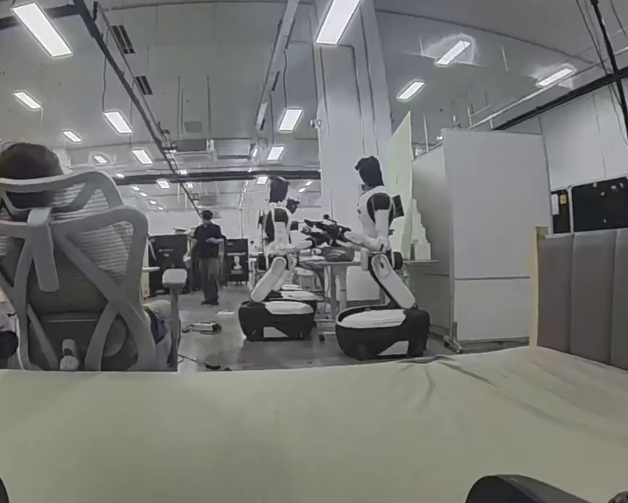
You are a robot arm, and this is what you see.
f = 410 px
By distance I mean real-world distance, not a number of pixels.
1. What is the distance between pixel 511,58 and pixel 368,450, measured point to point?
856 centimetres
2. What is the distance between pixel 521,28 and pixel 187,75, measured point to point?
629 centimetres
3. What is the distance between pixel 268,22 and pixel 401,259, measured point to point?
506 centimetres
